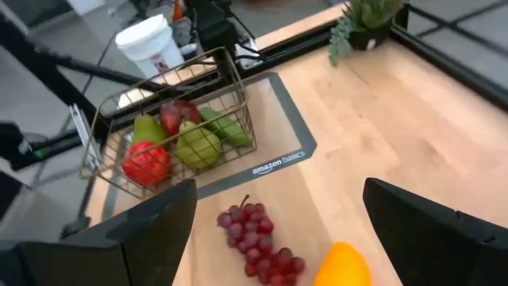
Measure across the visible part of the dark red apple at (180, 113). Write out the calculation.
Actual span ≈ 7.4 cm
Endpoints: (161, 123), (195, 106)
Span in the image = sqrt((195 - 161)^2 + (123 - 106)^2) = 38 px
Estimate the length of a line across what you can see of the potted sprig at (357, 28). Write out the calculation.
Actual span ≈ 10.7 cm
Endpoints: (338, 19), (384, 40)
Span in the image = sqrt((384 - 338)^2 + (40 - 19)^2) = 51 px
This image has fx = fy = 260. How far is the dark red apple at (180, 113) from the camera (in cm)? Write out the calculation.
Depth = focal length * actual span / span in the image = 260 * 7.4 / 38 = 50.6 cm
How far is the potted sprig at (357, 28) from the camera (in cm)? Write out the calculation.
Depth = focal length * actual span / span in the image = 260 * 10.7 / 51 = 54.5 cm
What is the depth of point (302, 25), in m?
0.72
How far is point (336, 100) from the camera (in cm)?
48.8
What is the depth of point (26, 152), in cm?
66.2
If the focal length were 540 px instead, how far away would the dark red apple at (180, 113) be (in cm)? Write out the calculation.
Depth = focal length * actual span / span in the image = 540 * 7.4 / 38 = 105.2 cm
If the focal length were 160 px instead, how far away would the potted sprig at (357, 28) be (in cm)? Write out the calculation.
Depth = focal length * actual span / span in the image = 160 * 10.7 / 51 = 33.6 cm
